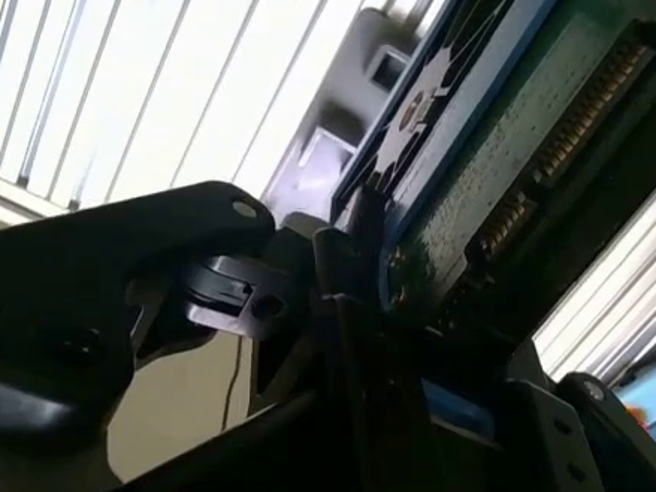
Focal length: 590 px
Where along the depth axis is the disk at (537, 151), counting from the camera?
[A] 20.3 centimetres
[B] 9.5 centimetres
B
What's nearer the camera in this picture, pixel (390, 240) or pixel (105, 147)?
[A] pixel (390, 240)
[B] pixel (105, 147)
A
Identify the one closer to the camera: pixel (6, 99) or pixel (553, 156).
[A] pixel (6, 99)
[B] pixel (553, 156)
B
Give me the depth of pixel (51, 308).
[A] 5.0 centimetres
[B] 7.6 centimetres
B
